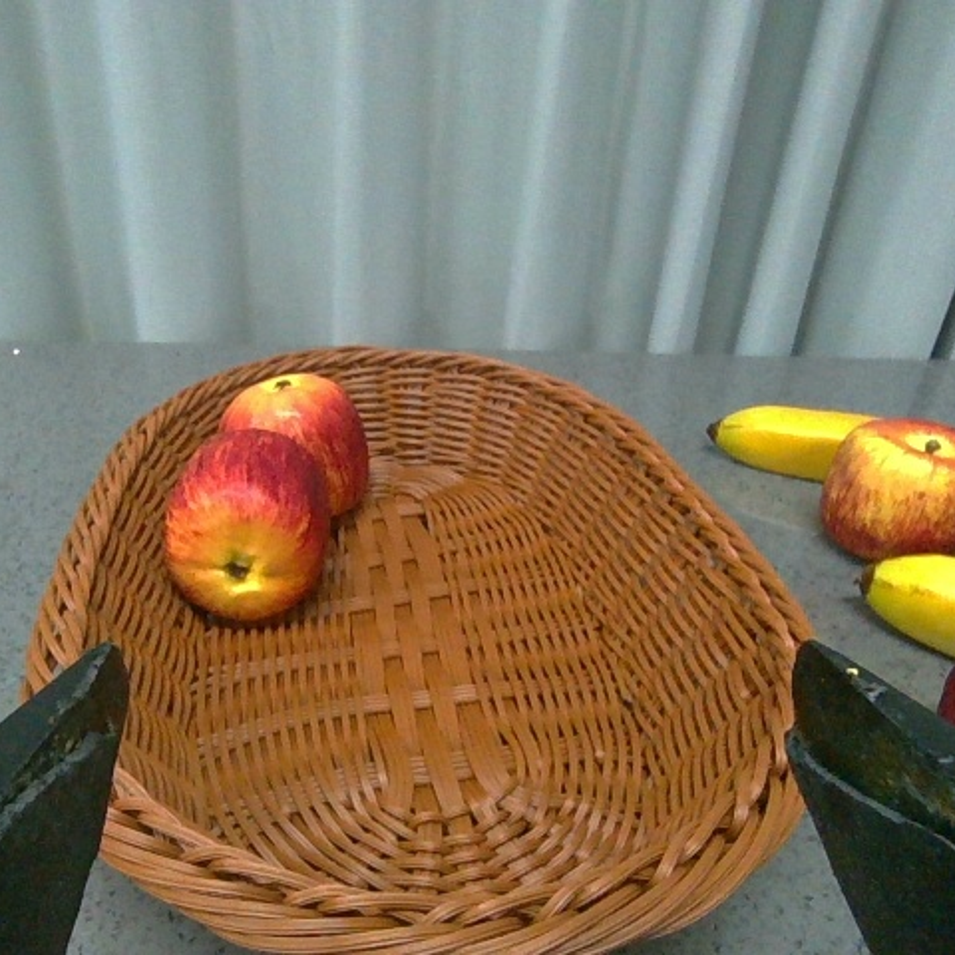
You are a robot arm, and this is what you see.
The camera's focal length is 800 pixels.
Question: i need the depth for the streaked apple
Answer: About 29.3 cm.

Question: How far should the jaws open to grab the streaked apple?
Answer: About 6.3 cm.

